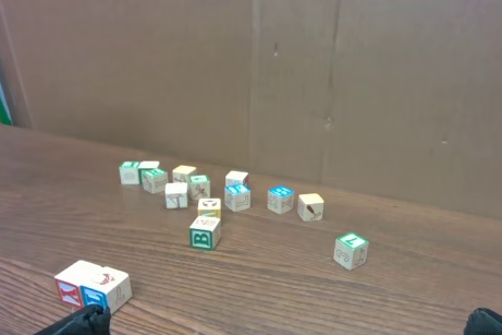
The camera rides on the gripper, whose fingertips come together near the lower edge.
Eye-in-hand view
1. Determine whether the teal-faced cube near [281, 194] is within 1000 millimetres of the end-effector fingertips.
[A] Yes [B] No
A
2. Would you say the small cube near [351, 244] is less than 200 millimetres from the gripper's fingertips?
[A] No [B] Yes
A
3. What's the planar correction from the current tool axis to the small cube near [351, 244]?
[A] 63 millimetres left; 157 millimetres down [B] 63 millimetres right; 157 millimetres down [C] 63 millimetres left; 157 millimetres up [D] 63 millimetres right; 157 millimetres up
B
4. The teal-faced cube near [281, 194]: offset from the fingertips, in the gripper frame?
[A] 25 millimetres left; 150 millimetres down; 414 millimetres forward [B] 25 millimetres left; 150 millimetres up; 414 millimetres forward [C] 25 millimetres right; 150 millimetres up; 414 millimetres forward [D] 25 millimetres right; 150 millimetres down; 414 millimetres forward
A
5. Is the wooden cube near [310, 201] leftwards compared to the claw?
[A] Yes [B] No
B
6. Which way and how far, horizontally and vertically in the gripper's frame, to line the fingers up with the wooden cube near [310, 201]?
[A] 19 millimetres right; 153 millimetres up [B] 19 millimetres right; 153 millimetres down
B
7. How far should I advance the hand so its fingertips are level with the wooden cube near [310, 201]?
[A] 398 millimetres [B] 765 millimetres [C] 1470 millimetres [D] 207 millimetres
A
